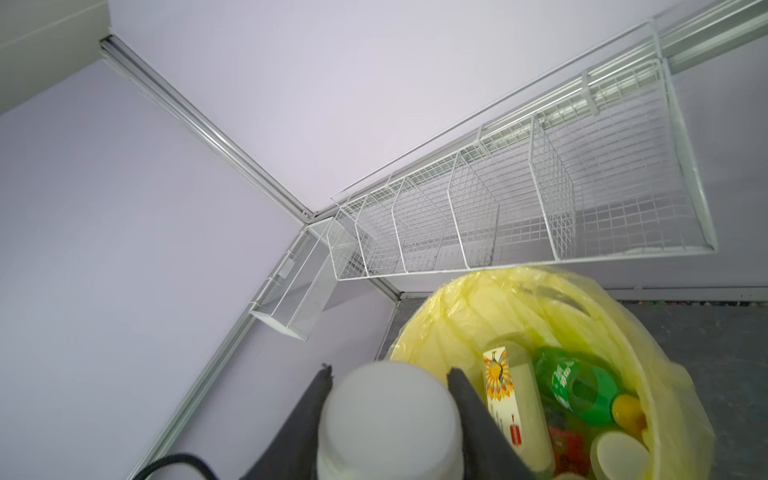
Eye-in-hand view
If this picture were projected onto a translucent screen, which side would the green bottle located at [577, 386] be on for someone watching from behind it: right or left?
left
Sweeping right in the camera image, does the gripper travel away from or toward the orange-printed label located at [511, 399]?
toward
